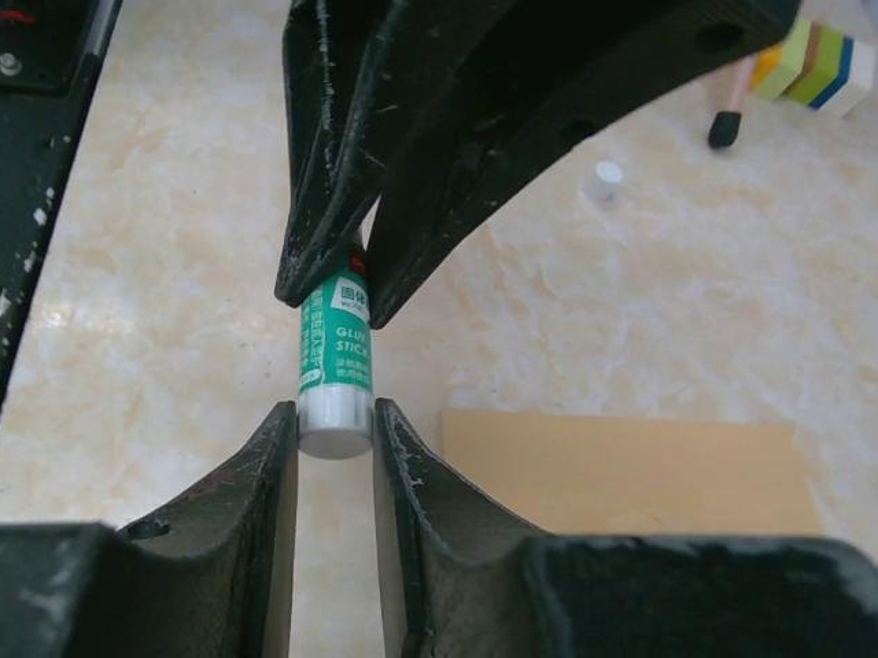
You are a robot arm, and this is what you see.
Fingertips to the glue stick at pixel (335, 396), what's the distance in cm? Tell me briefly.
Distance is 0.9 cm.
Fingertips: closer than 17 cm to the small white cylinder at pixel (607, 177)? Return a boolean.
False
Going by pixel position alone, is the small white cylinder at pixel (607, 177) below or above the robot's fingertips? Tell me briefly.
In the photo, the small white cylinder at pixel (607, 177) is above the robot's fingertips.
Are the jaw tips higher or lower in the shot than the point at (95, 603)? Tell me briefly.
In the shot, the jaw tips appear higher than the point at (95, 603).
